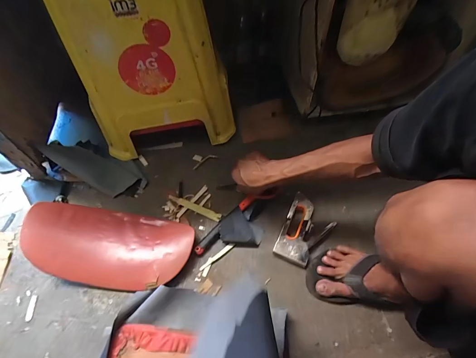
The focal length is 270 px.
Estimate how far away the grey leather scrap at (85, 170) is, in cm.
73.3
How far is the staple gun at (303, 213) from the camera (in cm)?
64.6
